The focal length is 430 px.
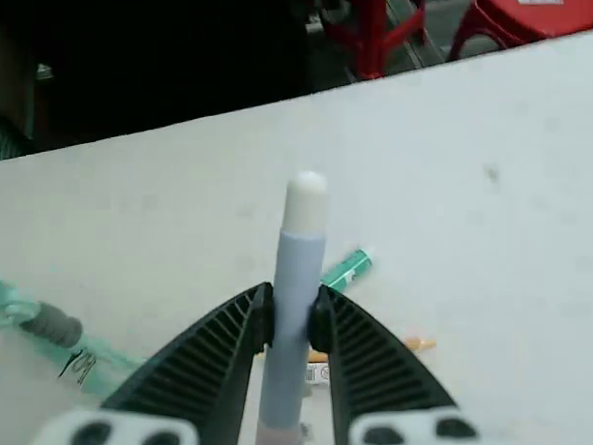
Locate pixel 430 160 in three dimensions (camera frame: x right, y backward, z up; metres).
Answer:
(0.150, -0.484, 0.070)

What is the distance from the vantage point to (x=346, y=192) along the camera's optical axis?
0.472m

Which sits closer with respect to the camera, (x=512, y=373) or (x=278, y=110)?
(x=512, y=373)

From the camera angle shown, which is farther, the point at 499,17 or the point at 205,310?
the point at 499,17

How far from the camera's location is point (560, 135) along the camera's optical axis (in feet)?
1.586

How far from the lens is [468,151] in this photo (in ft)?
1.592

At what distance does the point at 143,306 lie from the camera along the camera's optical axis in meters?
0.426

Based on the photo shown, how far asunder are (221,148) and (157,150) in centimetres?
7.7

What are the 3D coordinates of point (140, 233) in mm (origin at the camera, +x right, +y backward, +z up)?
(-166, -470, -12)

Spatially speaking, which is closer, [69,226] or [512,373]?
[512,373]

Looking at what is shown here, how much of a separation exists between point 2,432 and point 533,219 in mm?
528

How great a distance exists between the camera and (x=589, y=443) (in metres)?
0.333

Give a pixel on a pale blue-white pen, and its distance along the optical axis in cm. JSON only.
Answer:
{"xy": [299, 245], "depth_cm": 13.0}

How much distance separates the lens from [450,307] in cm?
39.9

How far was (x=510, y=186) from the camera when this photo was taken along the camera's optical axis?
1.502 ft

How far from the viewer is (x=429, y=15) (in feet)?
5.687

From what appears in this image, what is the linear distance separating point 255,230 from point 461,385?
242 millimetres

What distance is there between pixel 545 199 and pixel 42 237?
0.532m
